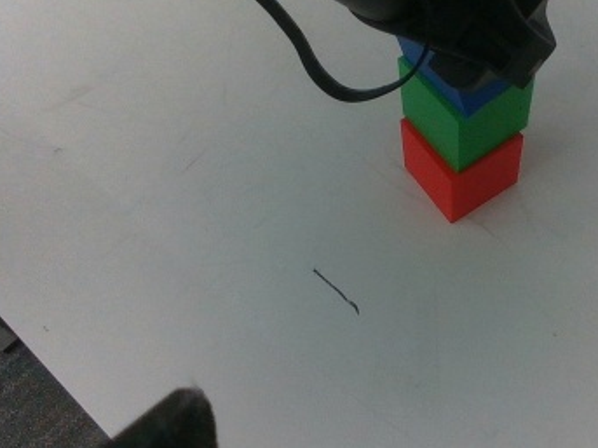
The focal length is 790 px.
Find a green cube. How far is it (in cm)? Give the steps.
Pixel: (466, 136)
Edge pixels: (409, 121), (521, 130)
Span in the image = √((521 − 409)² + (130 − 121)²) = 112 px
Physical span ≈ 6.0 cm
Distance = focal length × physical span ÷ span in the image = 790 × 6.0 ÷ 112 = 42.3 cm
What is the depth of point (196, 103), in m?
0.51
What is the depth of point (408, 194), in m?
0.47
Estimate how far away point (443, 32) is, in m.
0.30
